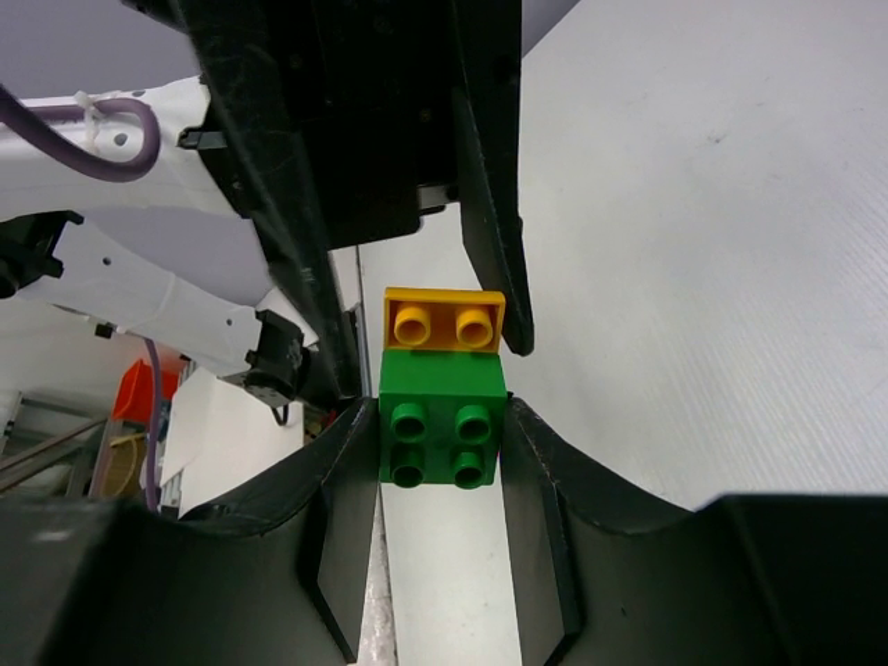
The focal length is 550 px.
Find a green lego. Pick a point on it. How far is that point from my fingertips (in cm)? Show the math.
Where the fingertips would meet: at (439, 407), depth ≈ 14.9 cm
Green lego: at (441, 398), depth ≈ 13.3 cm
Forward = object depth − fingertip depth = 13.3 − 14.9 = -1.6 cm
Right of the fingertips ≈ 0.1 cm
Down from the fingertips ≈ -0.4 cm
Total distance = √(forward² + right² + down²) = √((-1.6)² + 0.1² + (-0.4)²) = 1.7 cm
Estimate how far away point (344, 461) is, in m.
0.10
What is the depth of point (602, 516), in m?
0.07
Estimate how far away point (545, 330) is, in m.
0.47
